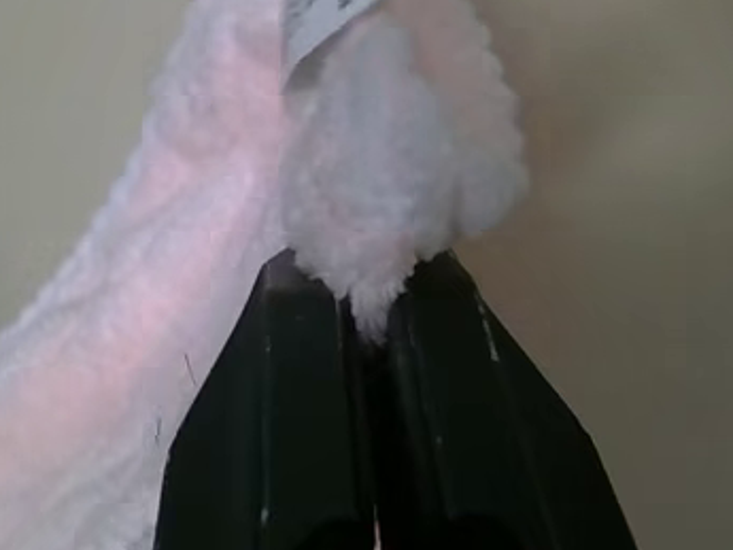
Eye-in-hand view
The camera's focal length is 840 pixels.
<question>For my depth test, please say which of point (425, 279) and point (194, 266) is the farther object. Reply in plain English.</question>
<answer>Point (194, 266) is farther.</answer>
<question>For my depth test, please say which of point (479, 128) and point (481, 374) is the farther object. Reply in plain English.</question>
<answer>Point (479, 128) is farther.</answer>
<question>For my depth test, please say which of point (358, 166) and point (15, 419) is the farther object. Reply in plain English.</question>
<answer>Point (15, 419) is farther.</answer>
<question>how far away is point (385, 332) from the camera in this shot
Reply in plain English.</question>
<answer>That's 2.9 inches.</answer>
